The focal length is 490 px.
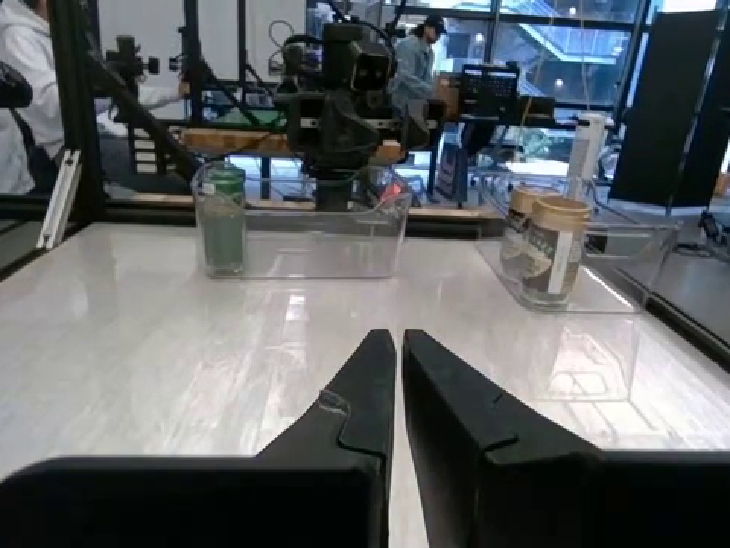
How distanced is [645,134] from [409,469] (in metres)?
4.367

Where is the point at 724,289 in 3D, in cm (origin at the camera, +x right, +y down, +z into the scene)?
(204.4, 9.1, 281.7)

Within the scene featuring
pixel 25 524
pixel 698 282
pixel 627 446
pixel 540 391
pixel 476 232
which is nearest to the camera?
pixel 25 524

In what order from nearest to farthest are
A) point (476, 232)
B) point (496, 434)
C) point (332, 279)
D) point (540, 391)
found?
point (496, 434), point (540, 391), point (332, 279), point (476, 232)

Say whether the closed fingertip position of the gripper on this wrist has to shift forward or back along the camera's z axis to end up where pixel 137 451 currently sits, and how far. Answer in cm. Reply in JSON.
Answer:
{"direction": "forward", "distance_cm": 20.2}

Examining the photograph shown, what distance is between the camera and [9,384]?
36.3 cm

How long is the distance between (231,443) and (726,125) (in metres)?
4.631

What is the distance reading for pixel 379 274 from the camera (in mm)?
608

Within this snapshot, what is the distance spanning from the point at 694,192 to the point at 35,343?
4541 millimetres

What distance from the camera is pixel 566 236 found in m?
0.518

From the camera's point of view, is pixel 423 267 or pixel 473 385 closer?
pixel 473 385

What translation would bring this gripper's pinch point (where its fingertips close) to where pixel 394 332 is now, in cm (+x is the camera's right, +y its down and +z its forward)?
(2.0, 3.8, 37.1)

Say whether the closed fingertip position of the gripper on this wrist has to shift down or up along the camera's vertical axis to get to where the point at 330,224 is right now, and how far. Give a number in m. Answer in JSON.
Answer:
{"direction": "up", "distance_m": 0.076}

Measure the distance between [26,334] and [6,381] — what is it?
0.076 m

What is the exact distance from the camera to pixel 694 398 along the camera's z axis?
16.21 inches

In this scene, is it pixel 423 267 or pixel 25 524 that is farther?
pixel 423 267

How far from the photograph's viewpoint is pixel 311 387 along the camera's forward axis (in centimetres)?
38.6

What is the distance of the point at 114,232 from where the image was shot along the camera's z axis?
0.724 m

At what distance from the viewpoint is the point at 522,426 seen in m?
0.066

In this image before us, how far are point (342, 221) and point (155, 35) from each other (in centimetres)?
344.3

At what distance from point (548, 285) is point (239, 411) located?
1.166 feet

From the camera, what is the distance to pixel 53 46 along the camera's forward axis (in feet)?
2.119

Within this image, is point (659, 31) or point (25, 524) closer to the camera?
point (25, 524)

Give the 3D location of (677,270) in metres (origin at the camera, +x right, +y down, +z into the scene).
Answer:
(1.935, -0.023, 3.071)

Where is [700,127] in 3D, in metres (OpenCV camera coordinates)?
(2.516, -1.100, 3.716)

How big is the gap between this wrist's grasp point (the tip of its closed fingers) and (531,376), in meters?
0.346

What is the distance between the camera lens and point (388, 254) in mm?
601
